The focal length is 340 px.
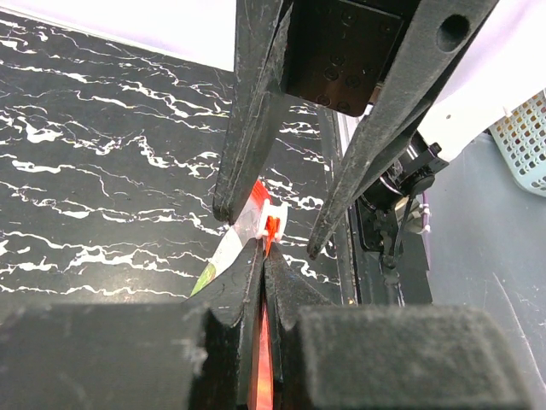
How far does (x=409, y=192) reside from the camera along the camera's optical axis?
459 millimetres

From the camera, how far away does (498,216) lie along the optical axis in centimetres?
63.7

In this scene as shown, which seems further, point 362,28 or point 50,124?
point 50,124

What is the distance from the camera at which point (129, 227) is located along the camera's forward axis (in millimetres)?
401

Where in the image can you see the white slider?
(266,224)

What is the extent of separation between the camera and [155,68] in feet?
1.851

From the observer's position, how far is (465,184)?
2.169ft

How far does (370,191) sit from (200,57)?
1.288ft

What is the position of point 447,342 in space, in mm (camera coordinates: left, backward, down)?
(-17, -32, 13)

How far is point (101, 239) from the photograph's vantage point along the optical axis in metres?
0.382

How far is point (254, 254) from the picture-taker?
12.3 cm

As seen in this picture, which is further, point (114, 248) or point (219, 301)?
point (114, 248)

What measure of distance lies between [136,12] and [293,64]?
573 millimetres

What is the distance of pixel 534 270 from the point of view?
0.585 m

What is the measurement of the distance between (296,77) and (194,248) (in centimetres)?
29.9

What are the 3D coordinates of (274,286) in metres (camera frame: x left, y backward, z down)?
(-0.002, -0.092, 0.022)

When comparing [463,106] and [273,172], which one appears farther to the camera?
[273,172]

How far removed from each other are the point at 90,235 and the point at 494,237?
2.141ft
